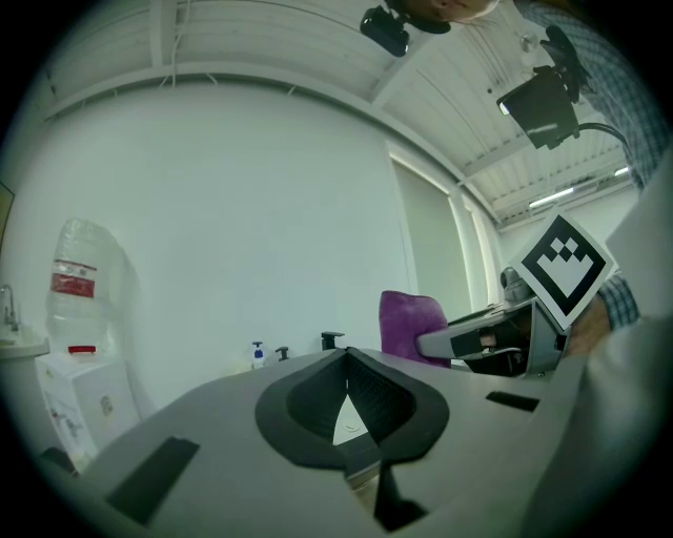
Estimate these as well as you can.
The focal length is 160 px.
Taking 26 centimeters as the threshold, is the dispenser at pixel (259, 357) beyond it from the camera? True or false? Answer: true
